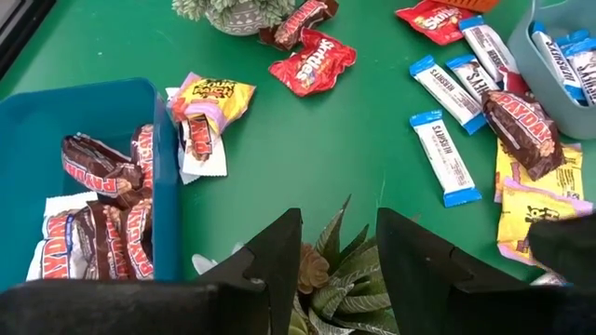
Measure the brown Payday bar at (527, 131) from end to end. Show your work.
Actual span ≈ 8.8 cm
Edge pixels: (497, 91), (555, 169)
Span in the image = √((555 - 497)² + (169 - 91)²) = 97 px
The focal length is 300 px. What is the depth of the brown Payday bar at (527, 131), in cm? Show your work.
Distance from the camera = focal length · actual span / span in the image = 300 · 8.8 / 97 = 27.2 cm
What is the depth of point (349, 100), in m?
0.316
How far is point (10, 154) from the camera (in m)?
0.242
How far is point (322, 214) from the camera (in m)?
0.274
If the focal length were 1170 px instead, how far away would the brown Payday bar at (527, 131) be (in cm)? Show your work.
Distance from the camera = focal length · actual span / span in the image = 1170 · 8.8 / 97 = 106.1 cm
